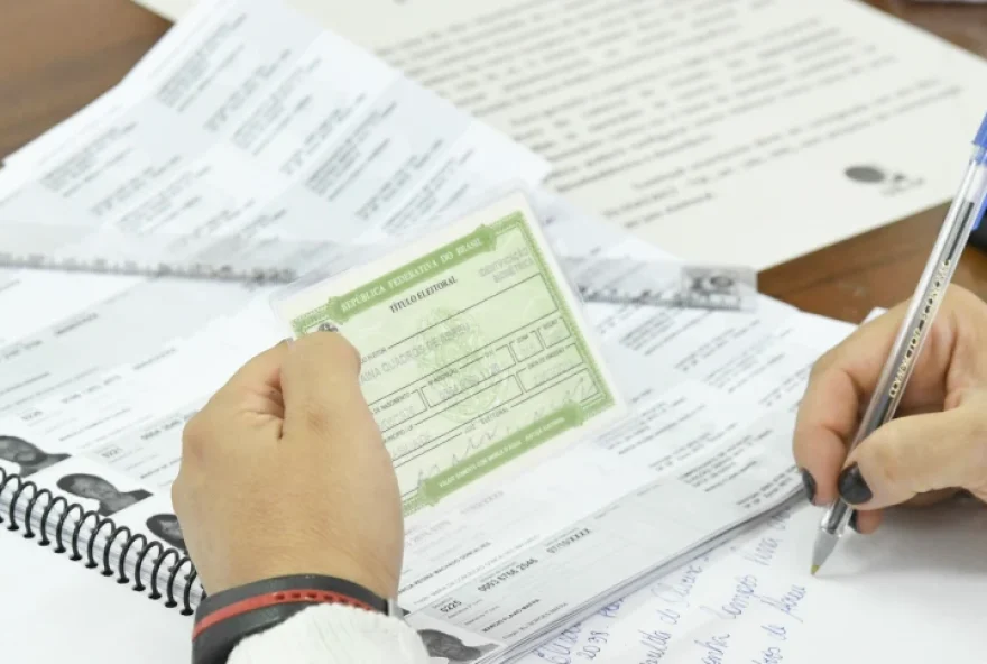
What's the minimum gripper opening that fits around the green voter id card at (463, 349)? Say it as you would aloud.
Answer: nine centimetres
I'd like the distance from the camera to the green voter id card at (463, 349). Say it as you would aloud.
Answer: fifty-five centimetres
